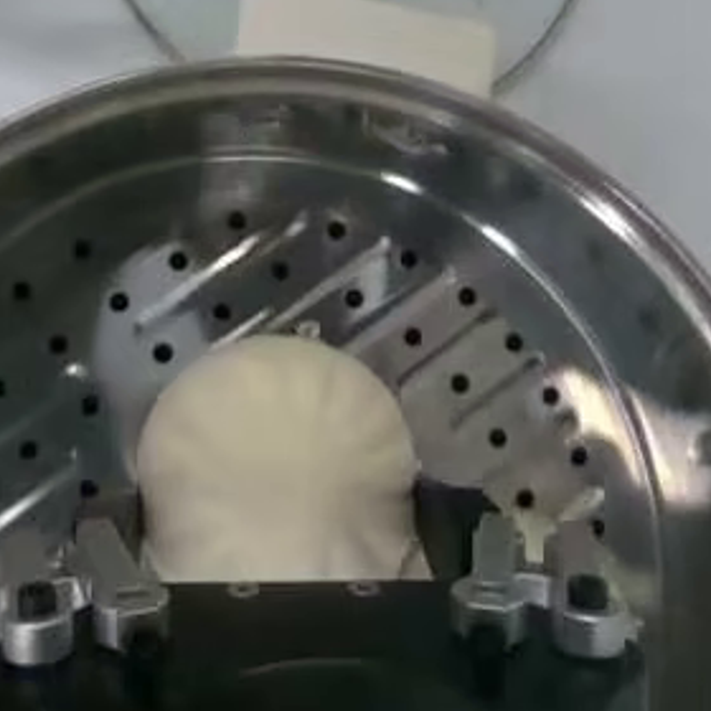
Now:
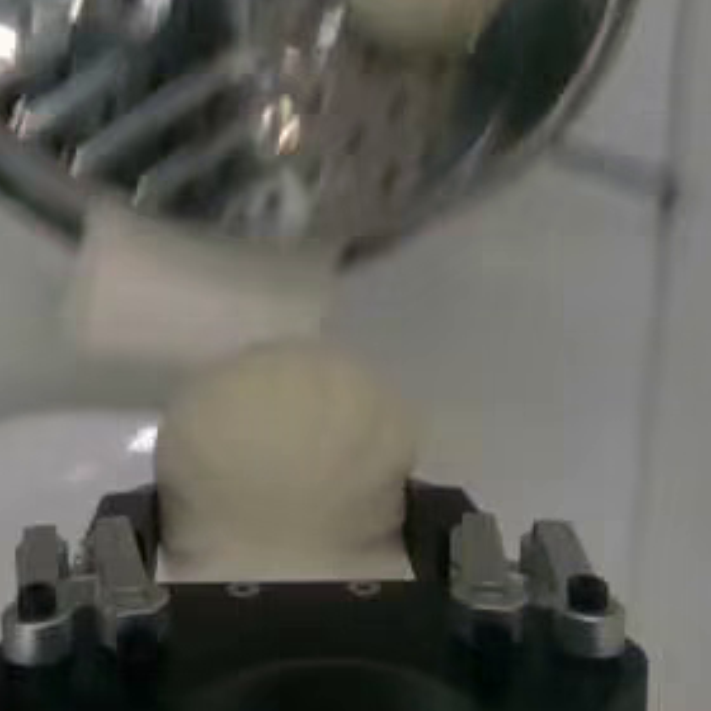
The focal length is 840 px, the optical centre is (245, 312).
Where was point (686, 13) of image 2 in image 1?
out of view
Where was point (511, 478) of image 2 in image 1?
out of view
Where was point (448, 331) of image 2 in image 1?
out of view
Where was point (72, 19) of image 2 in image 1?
out of view
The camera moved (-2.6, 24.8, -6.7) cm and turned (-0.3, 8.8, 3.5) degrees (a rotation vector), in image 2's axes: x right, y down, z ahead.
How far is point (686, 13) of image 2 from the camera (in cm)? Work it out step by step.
In image 1: out of view, so can't triangulate
Depth by eye ≈ 56.1 cm
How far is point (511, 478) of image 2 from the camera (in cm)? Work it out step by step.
In image 1: out of view, so can't triangulate
Depth by eye ≈ 49.5 cm
